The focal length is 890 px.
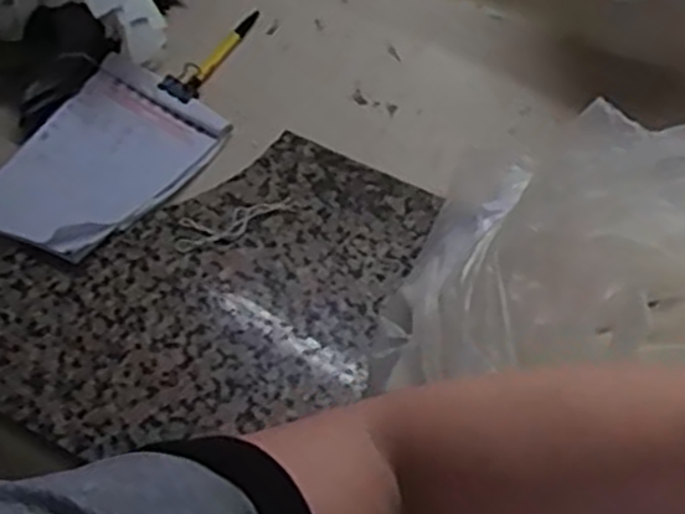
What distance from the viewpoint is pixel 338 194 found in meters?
0.735

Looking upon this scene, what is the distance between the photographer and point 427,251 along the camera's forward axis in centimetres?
67.2

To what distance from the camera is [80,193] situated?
0.708 metres

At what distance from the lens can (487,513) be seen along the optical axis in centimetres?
32.1

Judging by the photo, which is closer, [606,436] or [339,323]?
[606,436]

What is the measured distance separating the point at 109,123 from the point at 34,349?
218mm

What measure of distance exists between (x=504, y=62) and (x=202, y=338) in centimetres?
41.2

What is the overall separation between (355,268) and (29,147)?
282 millimetres

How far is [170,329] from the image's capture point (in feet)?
2.119

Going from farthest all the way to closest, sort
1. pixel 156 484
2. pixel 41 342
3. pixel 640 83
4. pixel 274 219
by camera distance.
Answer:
pixel 640 83 > pixel 274 219 > pixel 41 342 > pixel 156 484

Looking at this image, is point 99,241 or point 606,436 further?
point 99,241

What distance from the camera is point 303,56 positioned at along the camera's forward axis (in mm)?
882

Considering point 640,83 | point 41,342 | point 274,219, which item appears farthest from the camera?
point 640,83

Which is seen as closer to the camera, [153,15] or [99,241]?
[99,241]

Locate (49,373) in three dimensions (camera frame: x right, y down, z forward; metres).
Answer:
(-0.200, 0.079, 0.618)

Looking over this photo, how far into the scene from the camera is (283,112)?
814 mm

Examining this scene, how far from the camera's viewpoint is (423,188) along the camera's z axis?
30.17 inches

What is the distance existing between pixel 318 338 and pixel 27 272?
219mm

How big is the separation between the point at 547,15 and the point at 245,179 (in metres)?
0.326

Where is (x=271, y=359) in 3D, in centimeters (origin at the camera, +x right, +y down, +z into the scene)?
(-5.0, 7.2, 63.3)

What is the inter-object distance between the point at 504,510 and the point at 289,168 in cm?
47.7

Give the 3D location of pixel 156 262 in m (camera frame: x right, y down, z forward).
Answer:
(-0.140, 0.004, 0.683)

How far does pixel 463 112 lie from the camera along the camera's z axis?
0.835 metres
